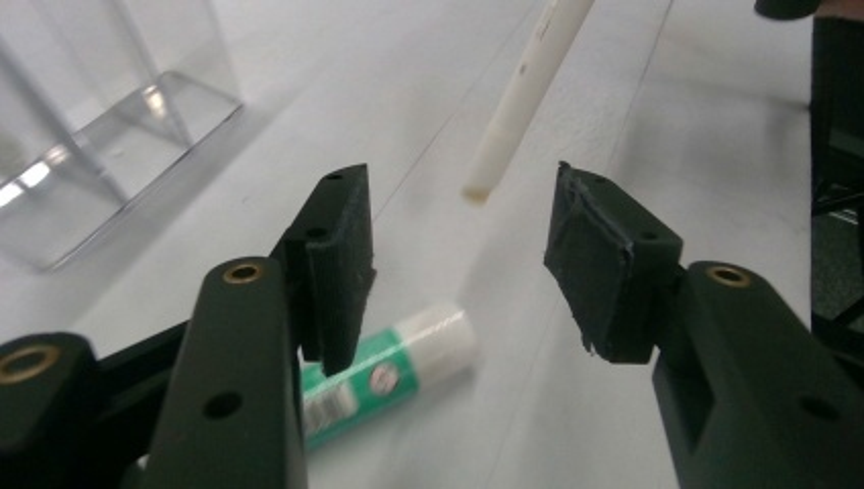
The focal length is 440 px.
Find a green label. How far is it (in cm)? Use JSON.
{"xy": [343, 398], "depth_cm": 14.3}
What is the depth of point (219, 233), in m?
0.200
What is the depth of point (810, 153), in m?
0.267
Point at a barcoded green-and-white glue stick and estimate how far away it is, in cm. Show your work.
Position in the image: (420, 351)
Endpoints: (366, 339), (398, 402)
Apparent span = sqrt((398 - 366)^2 + (402 - 339)^2) = 71 px
Real span: about 2.4 cm
Distance = focal length * real span / apparent span = 440 * 2.4 / 71 = 14.9 cm
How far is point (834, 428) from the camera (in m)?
0.050
